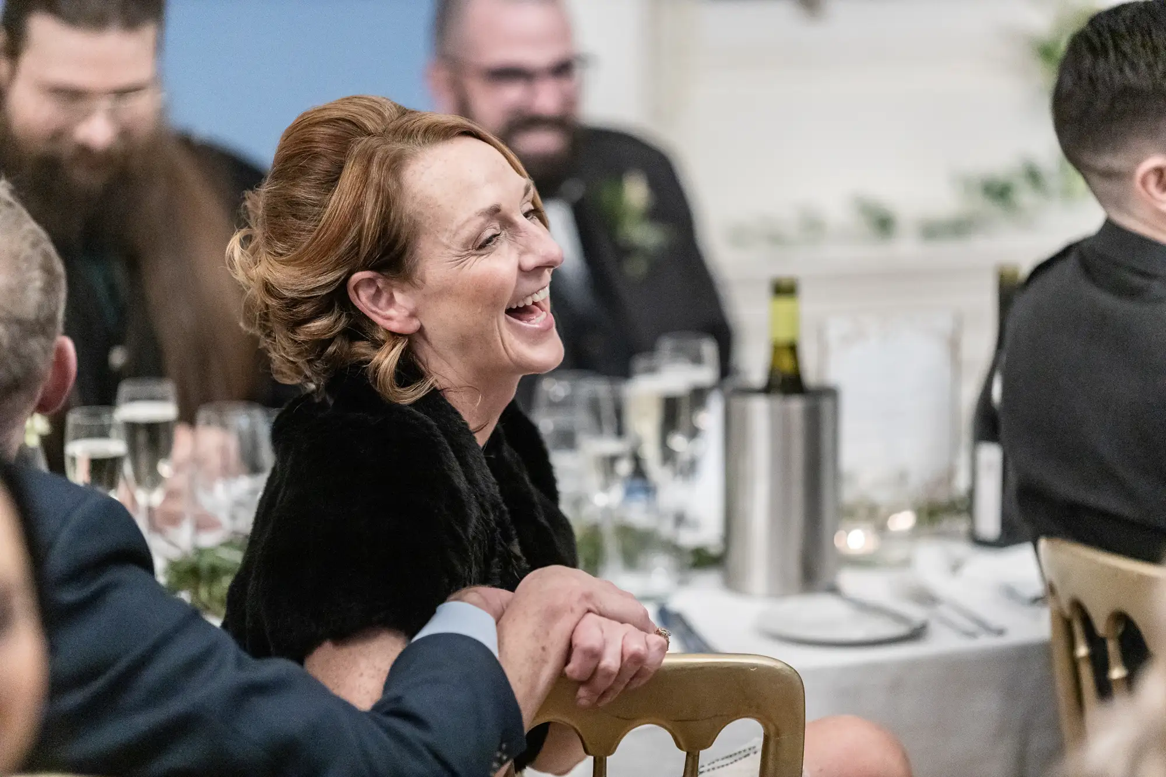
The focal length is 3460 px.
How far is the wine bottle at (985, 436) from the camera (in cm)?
391.5
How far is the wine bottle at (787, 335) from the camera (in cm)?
379.4
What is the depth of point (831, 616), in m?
3.639
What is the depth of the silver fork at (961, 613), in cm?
370.1
